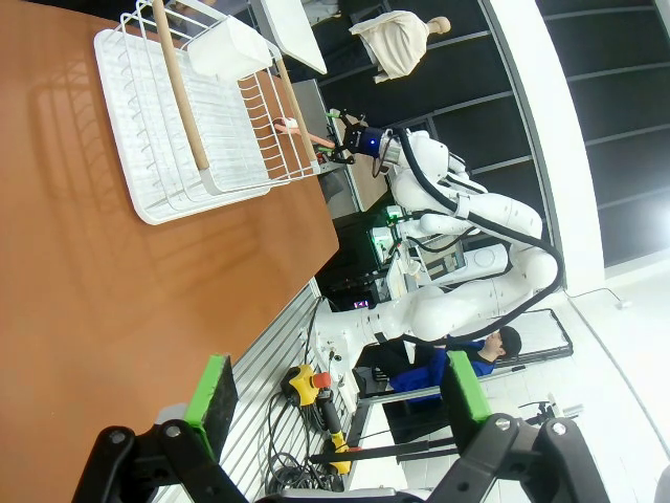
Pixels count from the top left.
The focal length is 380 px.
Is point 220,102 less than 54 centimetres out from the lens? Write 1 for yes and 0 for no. 0
